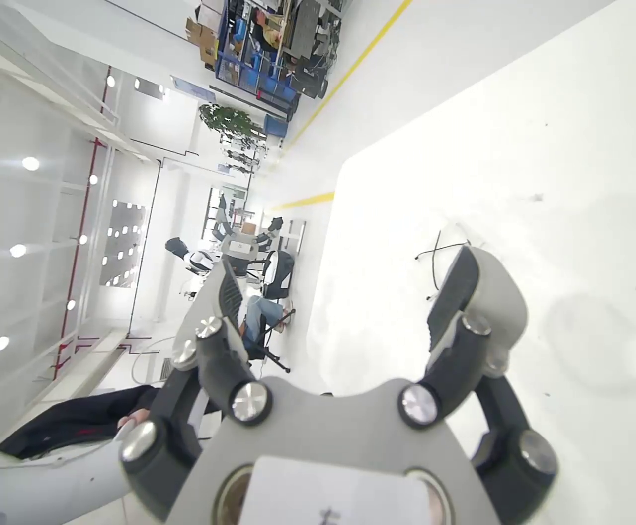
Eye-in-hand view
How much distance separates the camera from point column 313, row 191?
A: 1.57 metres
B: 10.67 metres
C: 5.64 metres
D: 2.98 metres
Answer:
D
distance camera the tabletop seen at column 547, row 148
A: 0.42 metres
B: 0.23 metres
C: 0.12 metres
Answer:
B
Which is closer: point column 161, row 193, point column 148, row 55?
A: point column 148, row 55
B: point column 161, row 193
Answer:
A
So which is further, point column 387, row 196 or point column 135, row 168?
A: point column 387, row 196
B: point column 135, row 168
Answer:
B
